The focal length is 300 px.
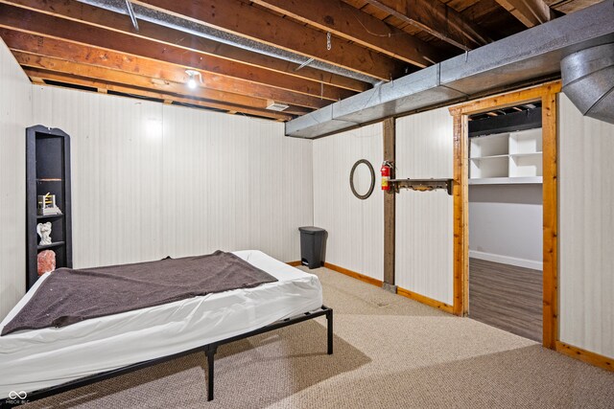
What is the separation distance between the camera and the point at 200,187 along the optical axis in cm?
453

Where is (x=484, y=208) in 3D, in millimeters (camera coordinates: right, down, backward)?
(3491, 75, -5945)

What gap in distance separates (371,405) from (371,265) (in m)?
2.62

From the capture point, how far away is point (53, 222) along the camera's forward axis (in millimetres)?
3438

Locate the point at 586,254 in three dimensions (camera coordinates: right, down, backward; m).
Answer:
(2.24, 0.40, -2.43)

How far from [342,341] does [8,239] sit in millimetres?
2908

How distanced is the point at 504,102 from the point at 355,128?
2133mm

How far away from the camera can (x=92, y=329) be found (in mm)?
1807

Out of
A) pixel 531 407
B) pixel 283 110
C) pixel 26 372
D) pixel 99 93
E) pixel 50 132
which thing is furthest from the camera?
pixel 283 110

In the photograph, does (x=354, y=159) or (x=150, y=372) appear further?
(x=354, y=159)

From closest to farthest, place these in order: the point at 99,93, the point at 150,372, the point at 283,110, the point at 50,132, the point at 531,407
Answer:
the point at 531,407
the point at 150,372
the point at 50,132
the point at 99,93
the point at 283,110

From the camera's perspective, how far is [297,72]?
3.25m

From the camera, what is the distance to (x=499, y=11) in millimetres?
2375

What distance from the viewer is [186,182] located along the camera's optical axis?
441 cm

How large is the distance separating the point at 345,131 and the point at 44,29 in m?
3.69

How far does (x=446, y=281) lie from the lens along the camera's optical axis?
3.46 meters

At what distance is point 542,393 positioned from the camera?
206 cm

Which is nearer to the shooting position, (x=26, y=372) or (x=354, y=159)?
(x=26, y=372)

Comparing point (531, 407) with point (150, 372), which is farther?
point (150, 372)

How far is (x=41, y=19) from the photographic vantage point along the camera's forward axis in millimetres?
2418

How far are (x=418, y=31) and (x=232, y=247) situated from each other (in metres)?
3.77

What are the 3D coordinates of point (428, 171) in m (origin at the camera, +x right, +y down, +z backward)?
(1.46, -0.39, -3.64)

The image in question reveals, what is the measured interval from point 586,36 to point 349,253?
3.68 meters
